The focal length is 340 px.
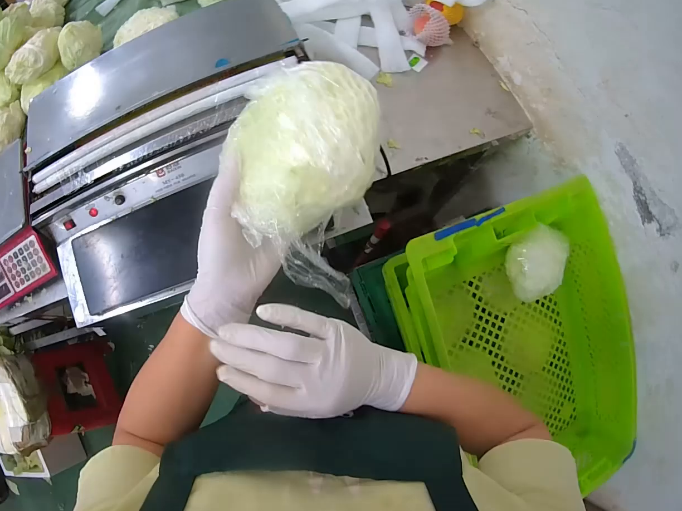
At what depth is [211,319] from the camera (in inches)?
10.69

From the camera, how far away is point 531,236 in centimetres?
57.0

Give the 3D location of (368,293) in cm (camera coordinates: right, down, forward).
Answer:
(6.5, 8.7, 79.0)

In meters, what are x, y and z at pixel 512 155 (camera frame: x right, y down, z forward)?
(0.442, -0.238, 0.760)

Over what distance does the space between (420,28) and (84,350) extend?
5.642ft

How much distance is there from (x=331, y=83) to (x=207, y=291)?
0.200 meters

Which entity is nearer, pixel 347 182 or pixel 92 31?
pixel 347 182

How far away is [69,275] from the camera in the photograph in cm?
41.8

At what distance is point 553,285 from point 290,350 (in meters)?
0.588

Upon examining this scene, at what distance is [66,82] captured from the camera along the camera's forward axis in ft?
1.313

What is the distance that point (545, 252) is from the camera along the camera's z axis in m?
0.572

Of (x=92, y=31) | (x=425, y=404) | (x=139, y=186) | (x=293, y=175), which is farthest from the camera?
(x=92, y=31)

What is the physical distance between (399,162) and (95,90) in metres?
0.539

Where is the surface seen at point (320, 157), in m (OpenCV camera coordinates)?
(-0.014, -0.069, 0.236)

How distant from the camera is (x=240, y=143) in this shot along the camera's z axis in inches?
10.43

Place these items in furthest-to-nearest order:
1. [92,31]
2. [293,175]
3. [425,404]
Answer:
[92,31]
[425,404]
[293,175]

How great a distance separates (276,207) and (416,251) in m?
0.269

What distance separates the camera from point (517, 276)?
596 millimetres

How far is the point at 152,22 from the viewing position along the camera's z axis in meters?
0.544

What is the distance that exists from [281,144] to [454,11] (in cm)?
64.0

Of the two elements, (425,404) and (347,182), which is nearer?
(347,182)

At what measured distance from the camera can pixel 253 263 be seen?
286 mm

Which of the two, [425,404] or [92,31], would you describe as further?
[92,31]
